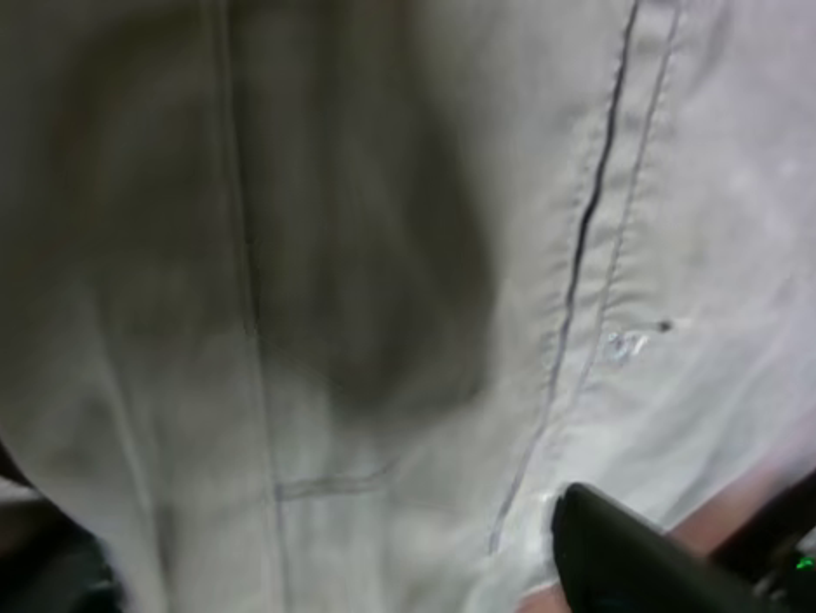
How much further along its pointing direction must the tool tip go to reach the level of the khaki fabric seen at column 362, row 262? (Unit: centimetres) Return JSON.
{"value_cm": 1.1}

